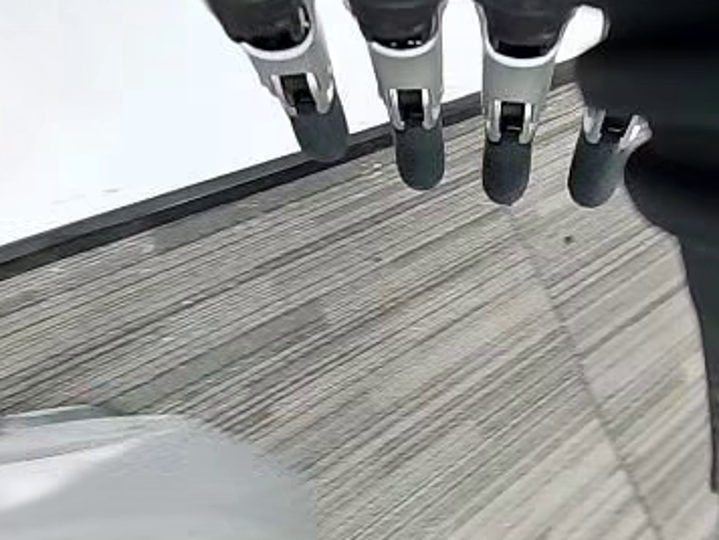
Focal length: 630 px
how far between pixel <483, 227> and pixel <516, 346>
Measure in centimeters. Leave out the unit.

15

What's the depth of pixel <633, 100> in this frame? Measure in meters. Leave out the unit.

0.06

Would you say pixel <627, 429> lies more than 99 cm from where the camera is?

no

